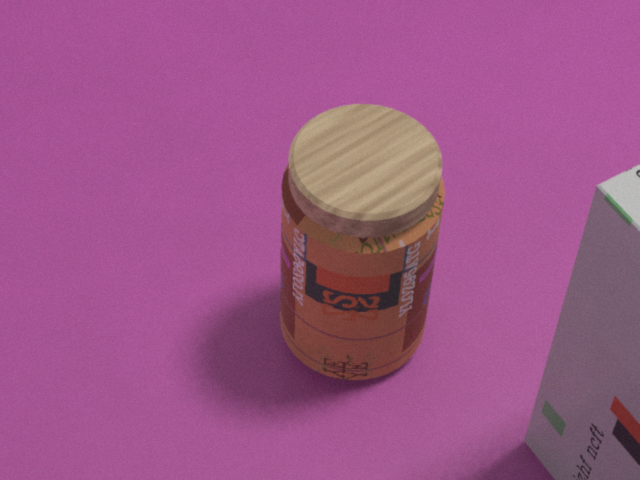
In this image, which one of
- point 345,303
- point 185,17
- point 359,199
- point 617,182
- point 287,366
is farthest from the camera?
point 185,17

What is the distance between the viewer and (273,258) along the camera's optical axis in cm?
70.6

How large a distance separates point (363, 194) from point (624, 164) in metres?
0.23

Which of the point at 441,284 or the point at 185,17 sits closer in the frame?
the point at 441,284

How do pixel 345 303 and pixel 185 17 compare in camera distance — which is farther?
pixel 185 17

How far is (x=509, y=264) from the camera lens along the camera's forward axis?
70.8cm

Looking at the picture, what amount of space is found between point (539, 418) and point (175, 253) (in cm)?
20.0

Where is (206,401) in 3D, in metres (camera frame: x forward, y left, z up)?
(0.655, 0.052, -0.074)

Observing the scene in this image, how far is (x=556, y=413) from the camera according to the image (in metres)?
0.61

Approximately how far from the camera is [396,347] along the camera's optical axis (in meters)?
0.65

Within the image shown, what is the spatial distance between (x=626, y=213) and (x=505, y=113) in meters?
0.28

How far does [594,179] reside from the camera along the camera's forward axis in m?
0.74

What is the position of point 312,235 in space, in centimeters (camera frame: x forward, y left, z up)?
(58.5, 0.3, 0.2)

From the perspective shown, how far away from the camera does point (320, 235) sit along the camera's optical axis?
583 millimetres

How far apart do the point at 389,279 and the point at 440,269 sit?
0.11 meters

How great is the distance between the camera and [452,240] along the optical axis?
28.19 inches

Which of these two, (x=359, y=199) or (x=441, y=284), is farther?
(x=441, y=284)

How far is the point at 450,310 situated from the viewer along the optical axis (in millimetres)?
690

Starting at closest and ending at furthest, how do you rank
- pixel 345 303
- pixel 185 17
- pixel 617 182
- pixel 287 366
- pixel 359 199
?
pixel 617 182, pixel 359 199, pixel 345 303, pixel 287 366, pixel 185 17

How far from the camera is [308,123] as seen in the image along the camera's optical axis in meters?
0.60

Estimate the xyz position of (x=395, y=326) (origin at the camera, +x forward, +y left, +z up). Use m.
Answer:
(0.630, -0.033, -0.038)

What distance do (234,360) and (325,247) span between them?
0.11 m

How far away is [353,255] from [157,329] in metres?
0.14
